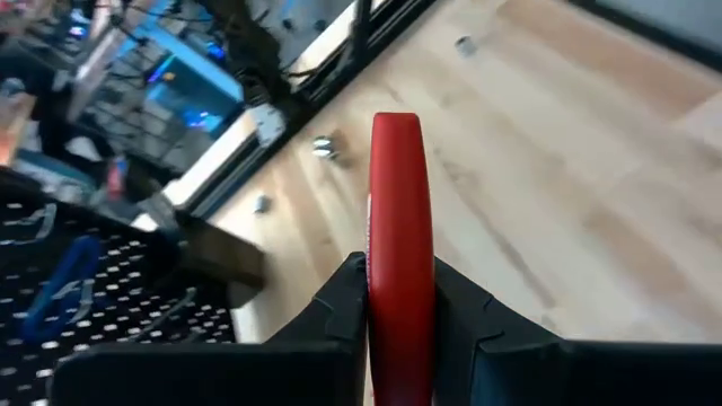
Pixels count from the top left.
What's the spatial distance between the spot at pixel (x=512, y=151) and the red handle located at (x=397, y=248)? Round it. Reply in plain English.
The vector from the spot at pixel (x=512, y=151) to the red handle located at (x=397, y=248) has a length of 36 cm.
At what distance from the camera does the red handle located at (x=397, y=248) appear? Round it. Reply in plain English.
The depth of the red handle located at (x=397, y=248) is 8 cm.
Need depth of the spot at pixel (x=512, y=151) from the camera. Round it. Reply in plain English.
Seen from the camera, the spot at pixel (x=512, y=151) lies at a depth of 40 cm.
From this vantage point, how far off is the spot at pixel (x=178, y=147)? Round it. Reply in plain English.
The spot at pixel (x=178, y=147) lies at roughly 283 cm from the camera.
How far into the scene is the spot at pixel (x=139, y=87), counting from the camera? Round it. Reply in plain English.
In this image, the depth of the spot at pixel (x=139, y=87) is roughly 219 cm.
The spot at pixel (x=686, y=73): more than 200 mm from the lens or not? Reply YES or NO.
YES.
